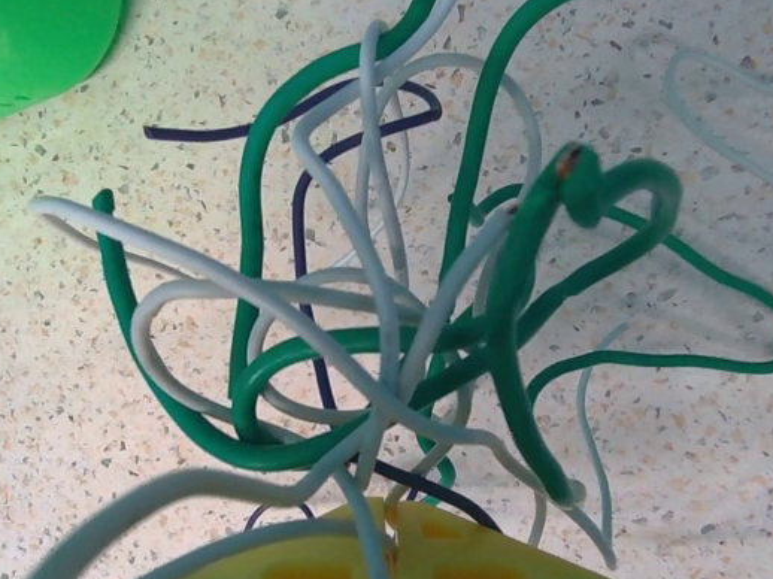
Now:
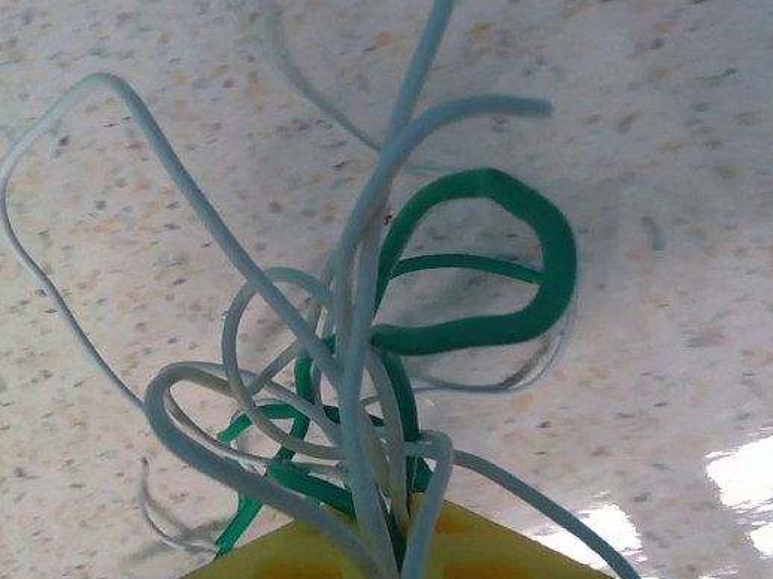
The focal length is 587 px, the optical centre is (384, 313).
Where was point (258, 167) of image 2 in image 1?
[749, 17]
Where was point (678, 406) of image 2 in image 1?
out of view
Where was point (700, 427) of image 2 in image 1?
out of view
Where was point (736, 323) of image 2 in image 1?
out of view
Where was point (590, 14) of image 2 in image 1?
out of view
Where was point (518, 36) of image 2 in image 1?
out of view
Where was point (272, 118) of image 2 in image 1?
out of view
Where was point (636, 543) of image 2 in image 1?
out of view
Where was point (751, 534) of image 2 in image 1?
out of view
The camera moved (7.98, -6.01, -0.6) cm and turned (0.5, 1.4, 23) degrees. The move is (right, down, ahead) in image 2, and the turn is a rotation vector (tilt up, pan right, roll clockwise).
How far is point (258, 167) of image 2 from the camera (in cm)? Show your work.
In image 1: (749, 17)
Lens distortion: small
With the camera's turn undone = (749, 17) rotated by (-0.5, -1.4, -23) degrees = (588, -87)
Disparity in x = 588 - 258 = 330 px
Pixels from centre = 588 - 384 = 204 px
Depth = (focal length * move right - pixels from centre * move ahead) / disparity = (587 * 7.98 - 204 * (-0.6)) / 330 = (4684.26 - (-122.4)) / 330 = 4806.66 / 330 = 14.6 cm
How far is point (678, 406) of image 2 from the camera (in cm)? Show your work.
In image 1: out of view, so can't triangulate
Depth: about 12.8 cm
